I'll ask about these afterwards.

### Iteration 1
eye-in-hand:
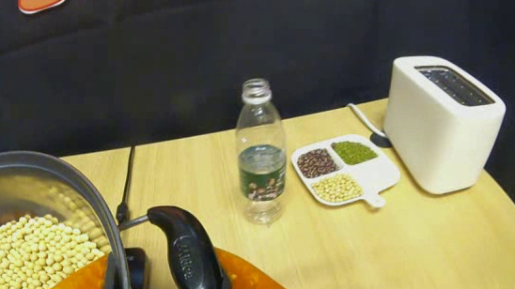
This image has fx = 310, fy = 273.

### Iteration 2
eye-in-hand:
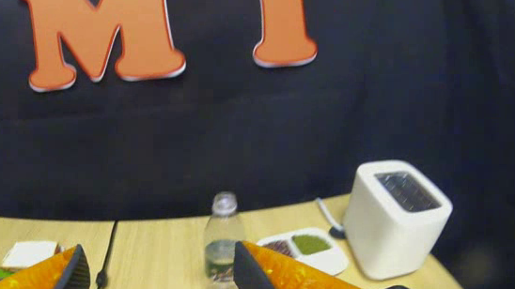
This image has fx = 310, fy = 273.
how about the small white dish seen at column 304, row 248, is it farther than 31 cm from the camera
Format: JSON {"estimate": true}
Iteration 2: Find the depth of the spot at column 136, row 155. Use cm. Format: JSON {"estimate_cm": 63.7}
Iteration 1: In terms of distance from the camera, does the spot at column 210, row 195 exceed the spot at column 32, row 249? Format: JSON {"estimate": true}
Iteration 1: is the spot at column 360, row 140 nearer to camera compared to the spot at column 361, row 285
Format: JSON {"estimate": false}
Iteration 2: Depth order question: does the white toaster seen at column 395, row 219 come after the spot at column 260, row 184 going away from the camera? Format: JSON {"estimate": false}
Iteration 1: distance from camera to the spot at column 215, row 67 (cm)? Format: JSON {"estimate_cm": 60.0}
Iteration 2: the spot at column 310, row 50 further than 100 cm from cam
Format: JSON {"estimate": false}
